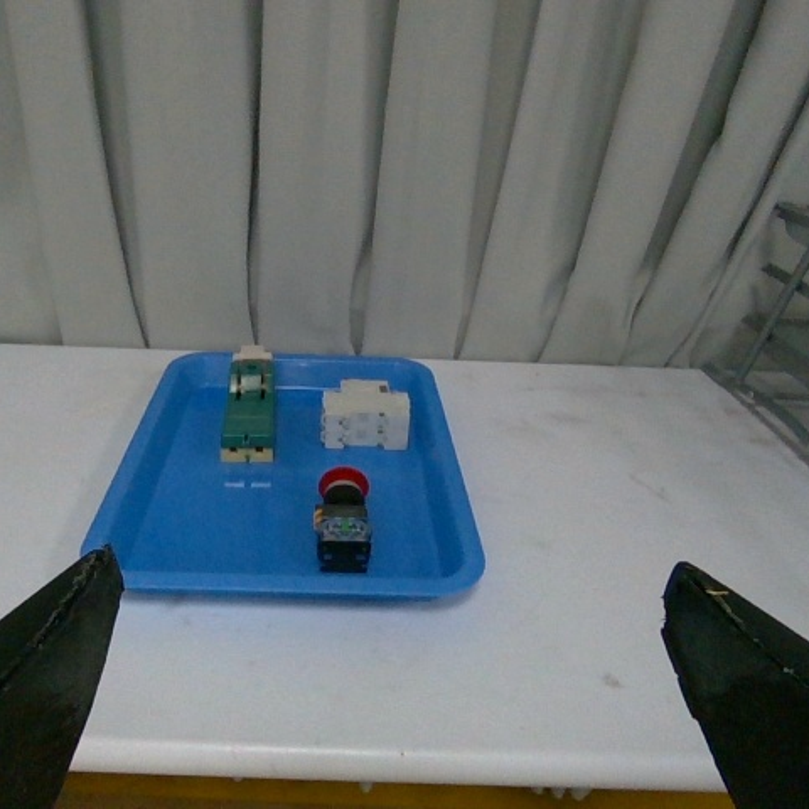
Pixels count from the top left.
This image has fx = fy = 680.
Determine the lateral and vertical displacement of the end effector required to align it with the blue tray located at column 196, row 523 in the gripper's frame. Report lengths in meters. Left: 0.103 meters; down: 0.256 meters.
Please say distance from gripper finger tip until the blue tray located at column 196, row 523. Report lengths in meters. 0.424 meters.
